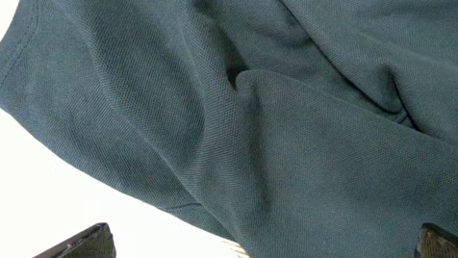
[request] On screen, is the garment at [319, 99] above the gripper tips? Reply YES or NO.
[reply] YES
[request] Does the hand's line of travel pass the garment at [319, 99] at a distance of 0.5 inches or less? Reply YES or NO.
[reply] NO
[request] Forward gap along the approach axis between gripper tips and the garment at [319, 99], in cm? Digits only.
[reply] 7.1
